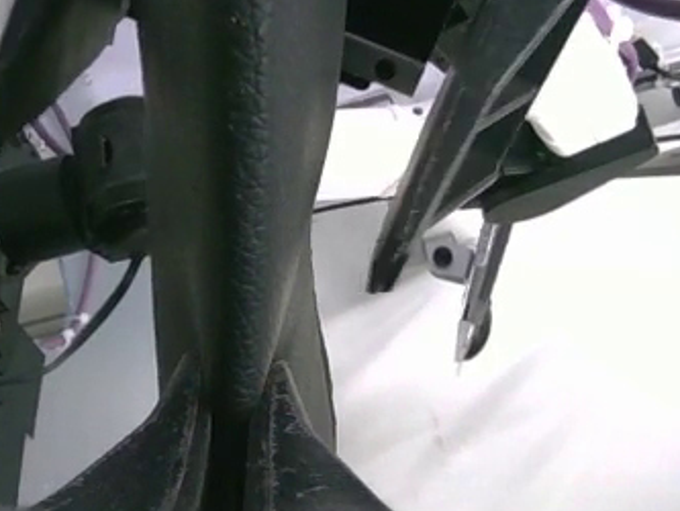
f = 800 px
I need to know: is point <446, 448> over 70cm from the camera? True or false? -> True
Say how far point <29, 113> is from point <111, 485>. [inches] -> The estimated distance from point <111, 485> to point <29, 113> is 4.0in.
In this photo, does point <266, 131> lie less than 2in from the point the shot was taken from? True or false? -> False
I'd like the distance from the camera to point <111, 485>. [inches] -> The range from the camera to point <111, 485> is 3.3in.
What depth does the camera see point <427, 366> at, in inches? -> Measured from the camera, point <427, 366> is 50.5in away.
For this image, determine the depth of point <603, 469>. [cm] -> Point <603, 469> is at a depth of 154.0cm.
